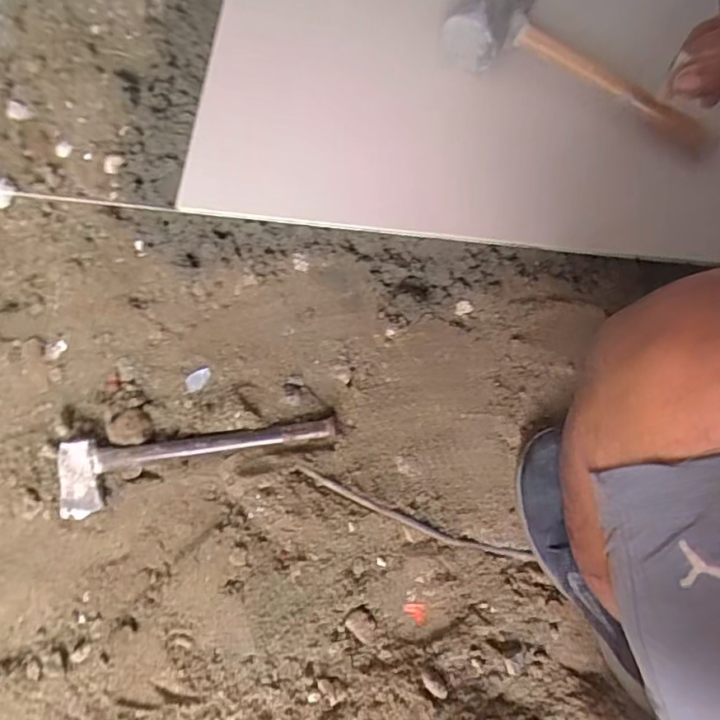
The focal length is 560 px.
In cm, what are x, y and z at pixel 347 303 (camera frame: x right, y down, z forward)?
(-1.4, -6.3, 62.6)

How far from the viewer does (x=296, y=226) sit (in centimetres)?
60.3

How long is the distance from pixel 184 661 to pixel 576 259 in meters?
0.561

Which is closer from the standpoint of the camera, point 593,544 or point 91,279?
point 593,544

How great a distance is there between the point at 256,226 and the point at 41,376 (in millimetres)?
280

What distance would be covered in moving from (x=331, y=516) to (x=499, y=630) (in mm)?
186

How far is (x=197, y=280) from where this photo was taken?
63.3cm

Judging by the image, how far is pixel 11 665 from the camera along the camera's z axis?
52.2 centimetres

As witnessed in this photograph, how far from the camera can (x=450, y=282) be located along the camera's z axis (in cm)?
62.3

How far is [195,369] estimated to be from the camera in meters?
0.597

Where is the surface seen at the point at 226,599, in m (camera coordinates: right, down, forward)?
(-0.124, 0.222, 0.516)

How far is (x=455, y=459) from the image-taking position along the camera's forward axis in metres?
0.570

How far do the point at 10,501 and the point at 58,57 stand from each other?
0.523m

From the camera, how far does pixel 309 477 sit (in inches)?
21.74

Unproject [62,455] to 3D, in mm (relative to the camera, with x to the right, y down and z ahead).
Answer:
(-291, 93, 544)

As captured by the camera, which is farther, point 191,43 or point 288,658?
point 191,43

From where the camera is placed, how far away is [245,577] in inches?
20.61

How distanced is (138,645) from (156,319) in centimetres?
32.6

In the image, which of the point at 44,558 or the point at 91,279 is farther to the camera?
the point at 91,279

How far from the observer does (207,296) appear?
0.632 meters

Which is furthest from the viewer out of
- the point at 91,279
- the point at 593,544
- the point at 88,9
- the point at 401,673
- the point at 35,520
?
the point at 88,9

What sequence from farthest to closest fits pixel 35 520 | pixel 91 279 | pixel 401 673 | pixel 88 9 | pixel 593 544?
1. pixel 88 9
2. pixel 91 279
3. pixel 35 520
4. pixel 401 673
5. pixel 593 544

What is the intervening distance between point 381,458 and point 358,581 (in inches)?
4.68
